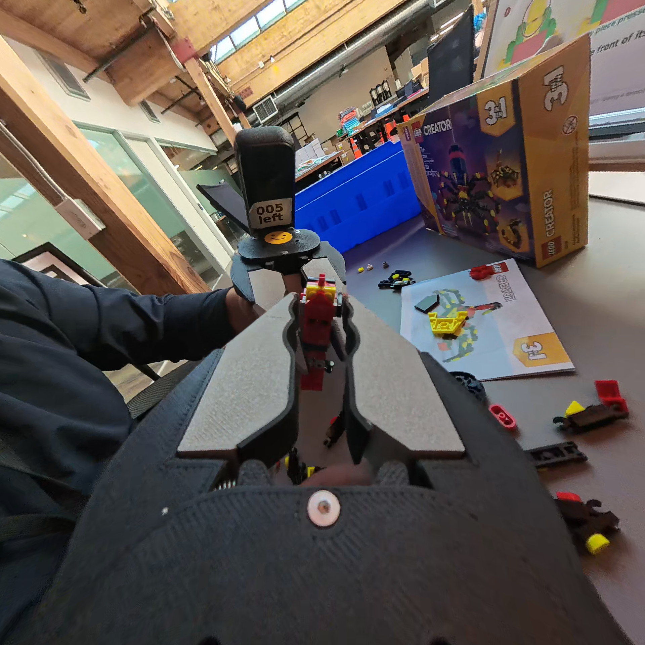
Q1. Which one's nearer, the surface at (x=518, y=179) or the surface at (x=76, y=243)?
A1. surface at (x=518, y=179)

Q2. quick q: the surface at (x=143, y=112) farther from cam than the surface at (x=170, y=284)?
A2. Yes.

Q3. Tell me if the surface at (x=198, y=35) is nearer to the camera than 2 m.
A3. No.

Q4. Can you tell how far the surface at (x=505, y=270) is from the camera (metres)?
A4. 0.24

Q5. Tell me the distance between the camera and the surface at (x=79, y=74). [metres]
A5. 3.40

